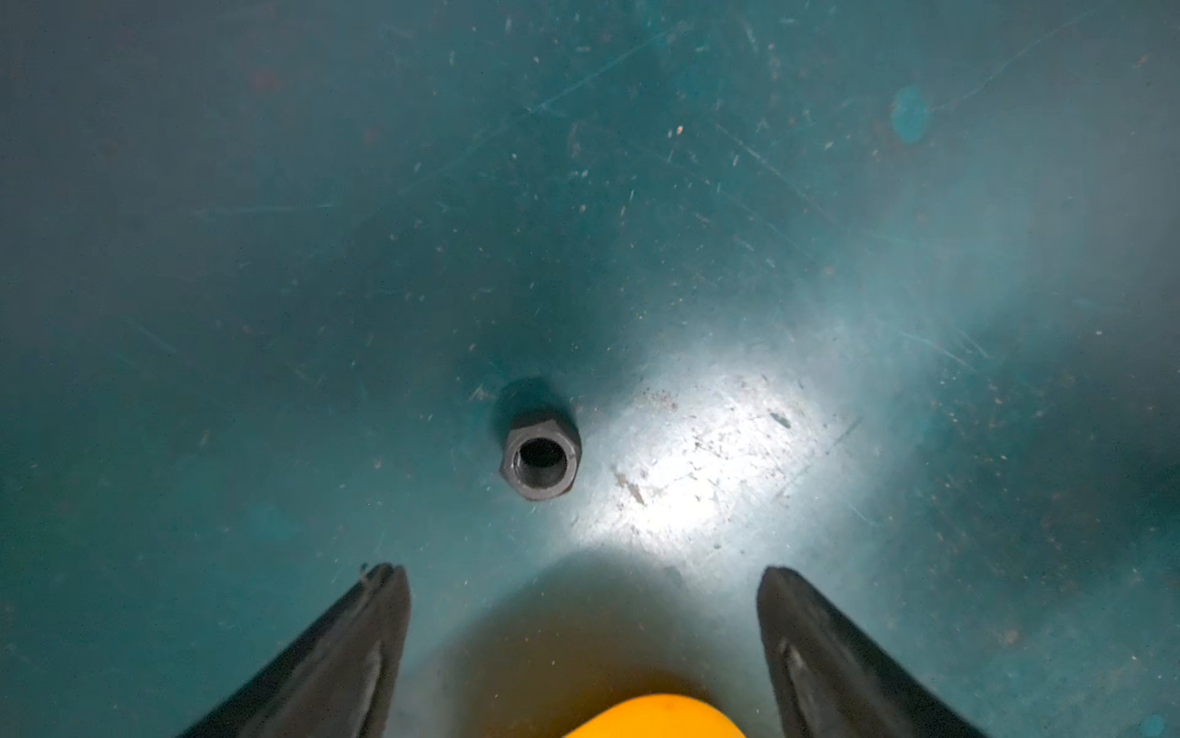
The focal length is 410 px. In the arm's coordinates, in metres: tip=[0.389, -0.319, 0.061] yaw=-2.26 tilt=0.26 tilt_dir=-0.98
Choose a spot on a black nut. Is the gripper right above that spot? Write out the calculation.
Black nut: at (542, 447)
Where the gripper would land: (573, 483)
Gap right in the image ≈ -0.010 m
Gap up in the image ≈ 0.014 m
Image right, in the arm's axes = (cos(yaw), sin(yaw)) = (cos(-2.26), sin(-2.26)) = (-0.636, -0.772)
Image up, in the arm's axes = (-sin(yaw), cos(yaw)) = (0.772, -0.636)
Move = gap right × image right + gap up × image up = -0.010 × (-0.636, -0.772) + 0.014 × (0.772, -0.636) = (0.017, -0.001) m
New position = tip + move = (0.389, -0.319) + (0.017, -0.001) = (0.406, -0.320) m
Distance to move = √(0.017² + (-0.001)²) = 0.017 m
Lined up (within 0.02 m)? 0.017 < 0.02, so yes
